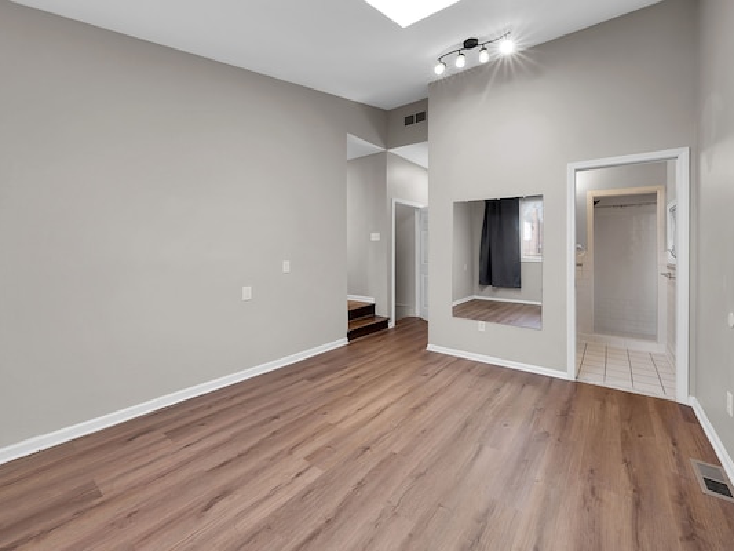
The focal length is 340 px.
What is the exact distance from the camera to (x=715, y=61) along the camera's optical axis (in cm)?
201

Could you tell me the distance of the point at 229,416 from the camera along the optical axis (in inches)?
110

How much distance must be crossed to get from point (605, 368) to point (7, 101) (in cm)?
531

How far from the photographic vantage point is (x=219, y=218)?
3318 millimetres

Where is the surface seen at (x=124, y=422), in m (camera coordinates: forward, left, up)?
(2.79, 1.85, -1.13)

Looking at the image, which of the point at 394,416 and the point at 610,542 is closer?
the point at 610,542

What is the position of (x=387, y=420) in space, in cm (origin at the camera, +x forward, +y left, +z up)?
(258, -17, -109)

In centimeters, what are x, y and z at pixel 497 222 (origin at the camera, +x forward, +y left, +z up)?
(366, -145, 58)

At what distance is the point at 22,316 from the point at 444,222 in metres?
3.64

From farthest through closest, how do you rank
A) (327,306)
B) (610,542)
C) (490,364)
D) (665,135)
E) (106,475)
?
(327,306), (490,364), (665,135), (106,475), (610,542)

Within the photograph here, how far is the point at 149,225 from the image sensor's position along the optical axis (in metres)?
2.92

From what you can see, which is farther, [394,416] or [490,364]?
[490,364]

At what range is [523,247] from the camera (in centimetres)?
355

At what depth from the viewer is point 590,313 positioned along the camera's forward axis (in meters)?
4.50

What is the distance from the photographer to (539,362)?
3.33 meters

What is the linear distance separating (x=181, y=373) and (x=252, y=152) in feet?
7.17

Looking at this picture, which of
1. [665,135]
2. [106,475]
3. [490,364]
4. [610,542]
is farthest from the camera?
[490,364]

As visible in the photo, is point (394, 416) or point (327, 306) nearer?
point (394, 416)

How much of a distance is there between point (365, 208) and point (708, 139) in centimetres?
417

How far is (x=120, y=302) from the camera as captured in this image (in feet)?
9.16

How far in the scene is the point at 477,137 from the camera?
365cm

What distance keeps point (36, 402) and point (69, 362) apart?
0.29 meters

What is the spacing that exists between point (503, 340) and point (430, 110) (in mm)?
2785
